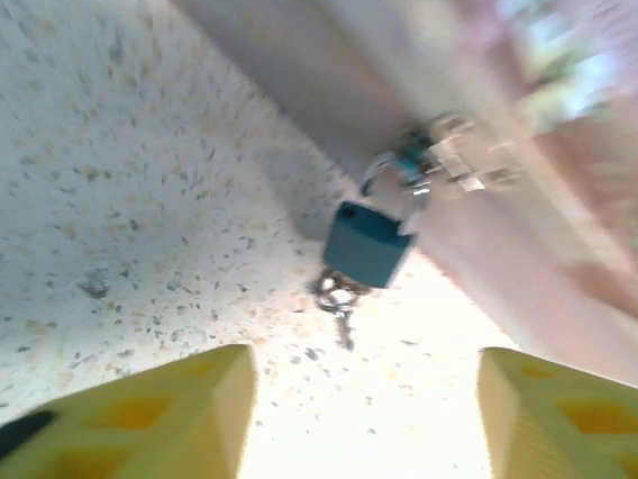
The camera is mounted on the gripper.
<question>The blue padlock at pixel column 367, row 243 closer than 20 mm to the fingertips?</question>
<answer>nope</answer>
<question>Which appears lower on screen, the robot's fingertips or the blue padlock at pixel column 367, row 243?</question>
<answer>the robot's fingertips</answer>
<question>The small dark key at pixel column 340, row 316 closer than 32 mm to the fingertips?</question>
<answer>nope</answer>
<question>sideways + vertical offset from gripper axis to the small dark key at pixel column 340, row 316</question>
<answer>left by 9 mm, then down by 36 mm</answer>
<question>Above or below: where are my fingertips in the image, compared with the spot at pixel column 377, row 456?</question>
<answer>above</answer>
